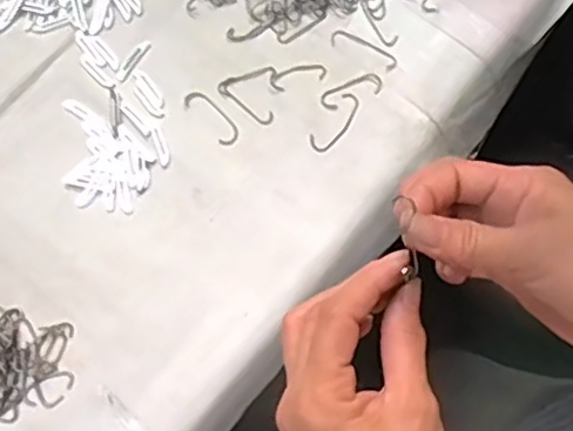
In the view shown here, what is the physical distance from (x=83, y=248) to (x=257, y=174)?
12.4cm

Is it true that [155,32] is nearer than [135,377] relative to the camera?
No

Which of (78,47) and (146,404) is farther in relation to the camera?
(78,47)

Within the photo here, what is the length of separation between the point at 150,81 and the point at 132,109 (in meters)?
0.02

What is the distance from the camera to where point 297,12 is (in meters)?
0.50

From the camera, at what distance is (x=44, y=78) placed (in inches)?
19.38

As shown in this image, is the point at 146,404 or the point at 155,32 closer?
the point at 146,404

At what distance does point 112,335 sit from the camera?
0.45 m

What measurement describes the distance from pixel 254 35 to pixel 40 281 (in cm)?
22.1

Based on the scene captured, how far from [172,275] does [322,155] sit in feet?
0.42

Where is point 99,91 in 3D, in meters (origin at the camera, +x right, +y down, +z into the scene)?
(-0.130, -0.086, 0.490)

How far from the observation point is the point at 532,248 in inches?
11.11

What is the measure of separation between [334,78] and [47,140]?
201 millimetres

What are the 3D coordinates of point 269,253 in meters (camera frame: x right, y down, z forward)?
(-0.011, 0.025, 0.460)

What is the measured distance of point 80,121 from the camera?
48.5 cm

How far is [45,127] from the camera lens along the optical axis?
48.3cm

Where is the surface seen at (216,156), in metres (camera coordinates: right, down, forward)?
(-0.047, -0.040, 0.479)

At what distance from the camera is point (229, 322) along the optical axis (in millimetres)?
449

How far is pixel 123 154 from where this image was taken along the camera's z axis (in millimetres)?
480

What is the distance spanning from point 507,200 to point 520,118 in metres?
0.38

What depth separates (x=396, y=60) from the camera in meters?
0.49
